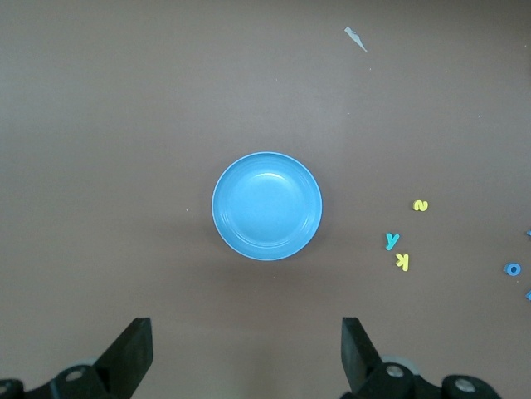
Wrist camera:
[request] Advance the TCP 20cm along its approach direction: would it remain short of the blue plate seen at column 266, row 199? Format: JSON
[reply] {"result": true}
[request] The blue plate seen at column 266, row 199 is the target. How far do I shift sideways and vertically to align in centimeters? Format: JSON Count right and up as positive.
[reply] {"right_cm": 1, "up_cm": 3}
